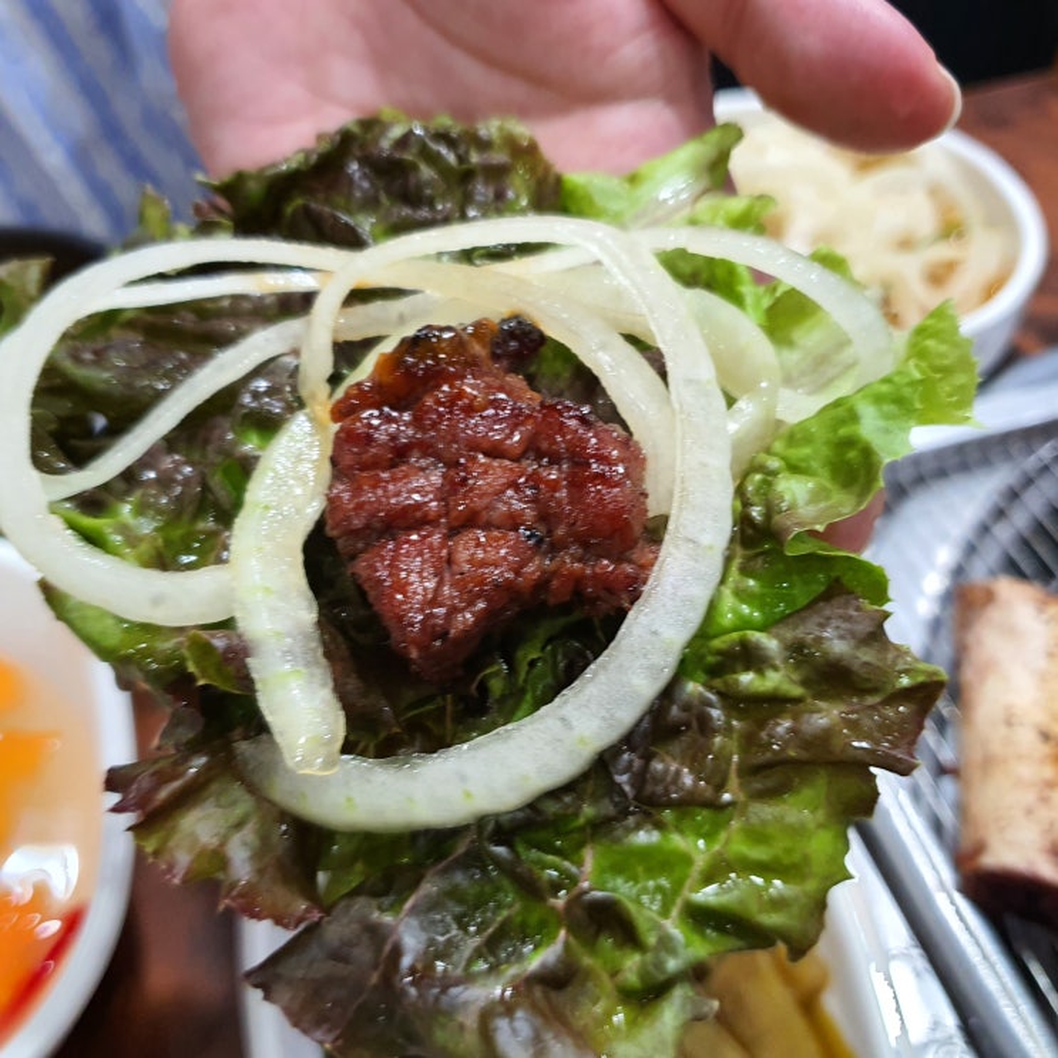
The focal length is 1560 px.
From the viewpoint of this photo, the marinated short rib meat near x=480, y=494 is 6.9 inches away.
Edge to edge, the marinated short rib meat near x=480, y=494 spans 1.4 inches.
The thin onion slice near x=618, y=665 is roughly 2.4 inches across.
